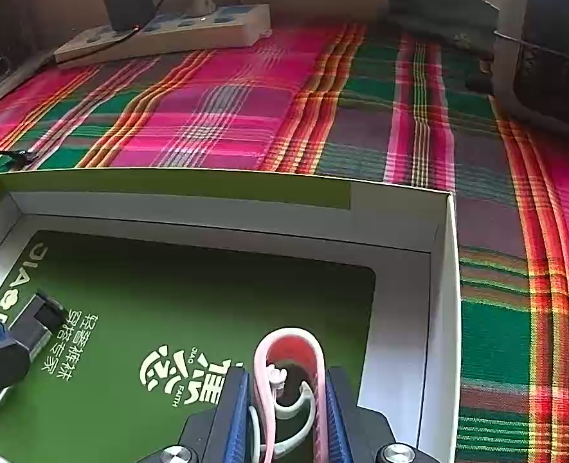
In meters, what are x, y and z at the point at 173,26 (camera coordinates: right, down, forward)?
(-0.114, -0.219, 0.366)

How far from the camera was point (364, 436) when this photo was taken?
8.0 centimetres

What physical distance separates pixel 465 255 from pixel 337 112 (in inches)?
5.19

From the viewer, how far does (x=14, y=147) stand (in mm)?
282

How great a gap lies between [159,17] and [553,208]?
430 mm

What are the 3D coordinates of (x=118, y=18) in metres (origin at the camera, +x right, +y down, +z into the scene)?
(-0.185, -0.247, 0.376)

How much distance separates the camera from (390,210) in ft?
0.492

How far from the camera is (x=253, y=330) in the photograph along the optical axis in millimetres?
146

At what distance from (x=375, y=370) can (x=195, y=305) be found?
75 millimetres

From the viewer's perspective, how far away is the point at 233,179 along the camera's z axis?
0.526 feet

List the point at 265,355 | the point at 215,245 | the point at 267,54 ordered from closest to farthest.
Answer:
1. the point at 265,355
2. the point at 215,245
3. the point at 267,54

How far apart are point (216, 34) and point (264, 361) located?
335 mm

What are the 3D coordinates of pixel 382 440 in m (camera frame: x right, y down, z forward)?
(0.023, 0.047, 0.079)

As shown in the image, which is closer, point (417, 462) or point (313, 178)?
point (417, 462)

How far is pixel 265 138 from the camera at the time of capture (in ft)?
0.775

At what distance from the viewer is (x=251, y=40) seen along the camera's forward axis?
35.4 cm

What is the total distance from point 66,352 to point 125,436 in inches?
1.93

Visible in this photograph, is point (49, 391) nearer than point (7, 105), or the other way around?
point (49, 391)

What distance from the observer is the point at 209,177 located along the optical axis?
16.2 cm

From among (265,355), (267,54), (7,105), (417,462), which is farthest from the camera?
(7,105)

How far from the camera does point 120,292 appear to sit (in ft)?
0.538

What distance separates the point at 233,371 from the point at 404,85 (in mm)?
252

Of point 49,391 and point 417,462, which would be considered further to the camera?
point 49,391
